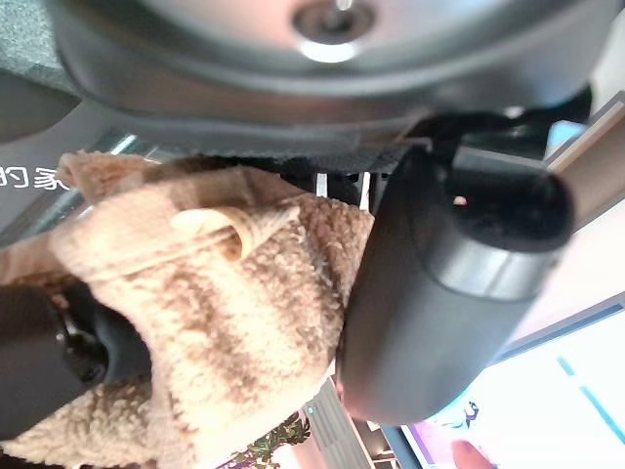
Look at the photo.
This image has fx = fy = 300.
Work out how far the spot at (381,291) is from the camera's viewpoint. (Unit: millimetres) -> Close to 65 mm.
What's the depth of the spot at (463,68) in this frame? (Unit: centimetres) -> Looks like 5 cm.
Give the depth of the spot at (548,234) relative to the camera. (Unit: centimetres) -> Looks like 5 cm.
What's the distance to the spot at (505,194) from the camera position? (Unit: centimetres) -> Around 5 cm.
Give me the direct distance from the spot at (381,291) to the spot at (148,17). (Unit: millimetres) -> I get 61 mm.
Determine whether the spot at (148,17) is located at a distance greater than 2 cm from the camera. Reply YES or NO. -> YES
